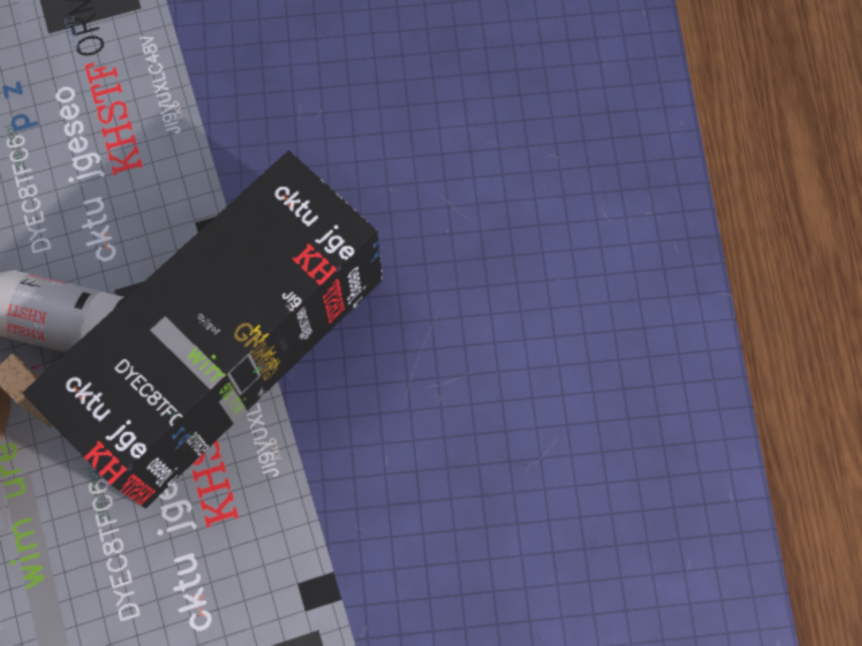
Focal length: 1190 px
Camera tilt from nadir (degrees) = 18°
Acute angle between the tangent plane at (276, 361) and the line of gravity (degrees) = 0°
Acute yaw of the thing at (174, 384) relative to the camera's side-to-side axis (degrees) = 46°
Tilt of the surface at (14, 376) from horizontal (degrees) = 0°
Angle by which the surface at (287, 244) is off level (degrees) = 0°
